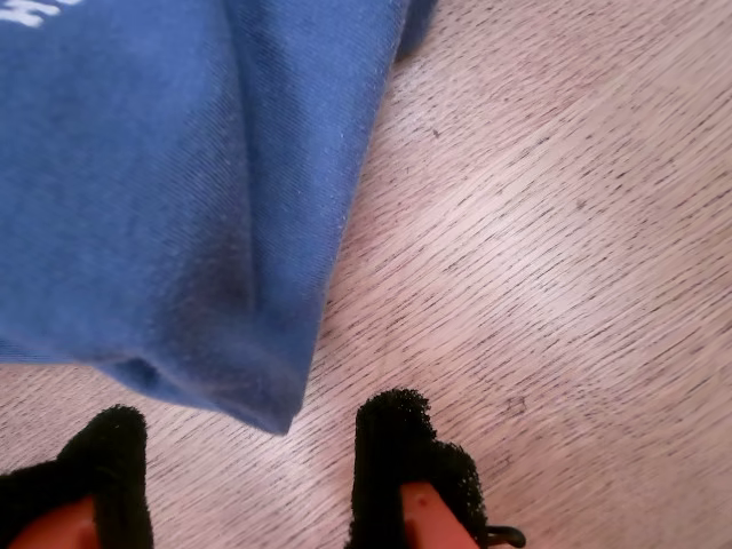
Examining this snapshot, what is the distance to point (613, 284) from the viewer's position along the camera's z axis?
112 millimetres

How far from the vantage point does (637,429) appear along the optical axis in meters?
0.118

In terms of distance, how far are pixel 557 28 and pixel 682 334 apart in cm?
9.4

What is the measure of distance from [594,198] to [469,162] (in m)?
0.036

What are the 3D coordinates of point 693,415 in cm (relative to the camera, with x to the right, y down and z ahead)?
(10.9, 4.3, 11.6)

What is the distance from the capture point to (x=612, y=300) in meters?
0.113

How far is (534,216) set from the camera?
0.112 meters

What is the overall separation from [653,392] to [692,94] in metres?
0.086

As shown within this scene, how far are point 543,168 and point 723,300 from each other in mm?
66

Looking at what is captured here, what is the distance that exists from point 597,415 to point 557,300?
0.127 feet

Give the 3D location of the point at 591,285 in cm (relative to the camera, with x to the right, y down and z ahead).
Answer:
(7.5, 0.3, 11.3)

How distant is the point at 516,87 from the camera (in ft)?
0.354

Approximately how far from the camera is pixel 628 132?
4.20 inches

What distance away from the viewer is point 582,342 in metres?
0.116

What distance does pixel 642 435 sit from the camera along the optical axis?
0.118m

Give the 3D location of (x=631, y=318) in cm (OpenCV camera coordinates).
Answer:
(8.7, 1.3, 11.3)

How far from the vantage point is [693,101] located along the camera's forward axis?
10.4 cm
